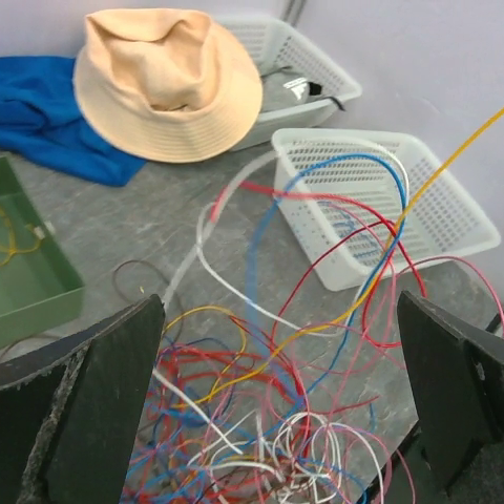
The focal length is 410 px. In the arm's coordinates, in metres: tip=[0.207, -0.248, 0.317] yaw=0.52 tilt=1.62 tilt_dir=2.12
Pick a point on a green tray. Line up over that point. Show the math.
Green tray: pixel (11, 291)
Where the gripper would land: (147, 492)
Error right in the picture ≈ -0.173 m
Error up in the picture ≈ 0.163 m
Picture right, in the arm's axes = (cos(yaw), sin(yaw)) = (cos(0.52), sin(0.52)) = (0.868, 0.497)
Picture up, in the arm's axes = (-sin(yaw), cos(yaw)) = (-0.497, 0.868)
Move = error right × picture right + error up × picture up = -0.173 × (0.868, 0.497) + 0.163 × (-0.497, 0.868) = (-0.231, 0.056) m
Goal = tip + move = (0.207, -0.248) + (-0.231, 0.056) = (-0.024, -0.192) m
Length of the move = √((-0.231)² + 0.056²) = 0.238 m
Lined up already (within 0.02 m)? 0.238 ≥ 0.02, so no
